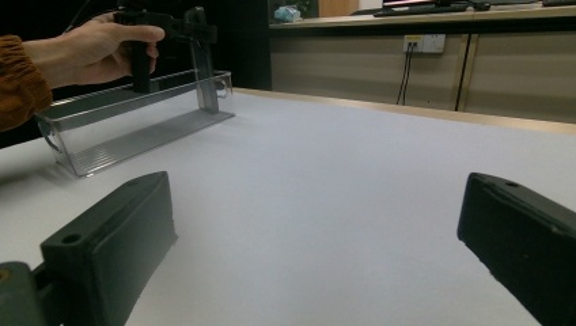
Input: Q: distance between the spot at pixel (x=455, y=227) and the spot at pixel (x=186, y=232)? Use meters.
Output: approx. 0.214 meters
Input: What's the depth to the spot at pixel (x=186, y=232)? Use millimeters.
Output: approx. 246 millimeters
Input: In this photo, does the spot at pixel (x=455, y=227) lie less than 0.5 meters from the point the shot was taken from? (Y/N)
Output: Y
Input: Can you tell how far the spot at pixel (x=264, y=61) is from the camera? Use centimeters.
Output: approx. 148.4 centimeters
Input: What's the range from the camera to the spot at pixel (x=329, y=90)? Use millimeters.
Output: approx. 1695 millimeters
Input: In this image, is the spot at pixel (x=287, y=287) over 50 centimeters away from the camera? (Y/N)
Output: N
